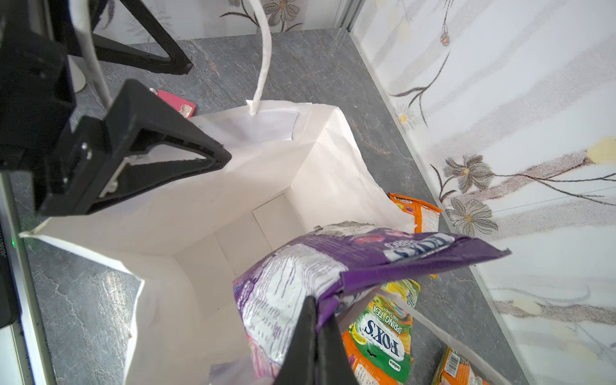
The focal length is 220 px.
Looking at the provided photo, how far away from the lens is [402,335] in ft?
1.268

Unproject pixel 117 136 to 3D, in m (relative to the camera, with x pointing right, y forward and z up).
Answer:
(-0.081, 0.088, 0.018)

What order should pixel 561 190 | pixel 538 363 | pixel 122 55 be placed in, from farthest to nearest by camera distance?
pixel 538 363 → pixel 561 190 → pixel 122 55

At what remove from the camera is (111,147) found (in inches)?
3.55

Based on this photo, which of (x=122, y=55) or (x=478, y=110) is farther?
(x=478, y=110)

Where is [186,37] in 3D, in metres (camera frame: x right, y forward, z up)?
(-0.287, 0.482, 0.305)

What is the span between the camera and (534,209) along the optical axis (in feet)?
1.386

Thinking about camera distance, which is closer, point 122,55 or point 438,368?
point 122,55

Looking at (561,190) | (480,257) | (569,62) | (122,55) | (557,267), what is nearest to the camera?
(480,257)

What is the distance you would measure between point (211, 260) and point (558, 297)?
663 millimetres

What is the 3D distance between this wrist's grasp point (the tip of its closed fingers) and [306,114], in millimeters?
146

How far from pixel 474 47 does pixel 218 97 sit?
1.668 feet

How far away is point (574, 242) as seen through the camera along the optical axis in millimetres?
389

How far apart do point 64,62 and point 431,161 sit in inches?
24.70

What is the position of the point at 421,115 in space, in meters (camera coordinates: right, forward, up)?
(0.266, 0.555, 0.165)

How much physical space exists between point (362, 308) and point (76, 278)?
0.403 metres

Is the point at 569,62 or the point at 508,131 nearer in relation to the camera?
the point at 569,62

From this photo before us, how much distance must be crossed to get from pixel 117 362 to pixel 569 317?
0.777 meters

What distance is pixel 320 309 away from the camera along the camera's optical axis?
0.270 feet

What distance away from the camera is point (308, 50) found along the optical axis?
0.548 m

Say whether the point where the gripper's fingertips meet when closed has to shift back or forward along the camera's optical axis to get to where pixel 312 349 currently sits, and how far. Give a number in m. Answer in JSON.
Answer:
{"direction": "back", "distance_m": 0.028}

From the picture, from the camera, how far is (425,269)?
0.098m

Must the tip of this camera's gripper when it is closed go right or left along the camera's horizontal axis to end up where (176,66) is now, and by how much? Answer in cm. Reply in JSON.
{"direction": "left", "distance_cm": 11.9}

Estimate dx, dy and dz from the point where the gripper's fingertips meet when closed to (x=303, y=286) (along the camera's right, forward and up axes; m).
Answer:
(-0.004, 0.000, 0.009)

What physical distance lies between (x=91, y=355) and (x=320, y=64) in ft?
2.092

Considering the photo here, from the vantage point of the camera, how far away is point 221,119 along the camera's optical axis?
0.511ft

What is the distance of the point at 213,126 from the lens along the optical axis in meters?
0.156
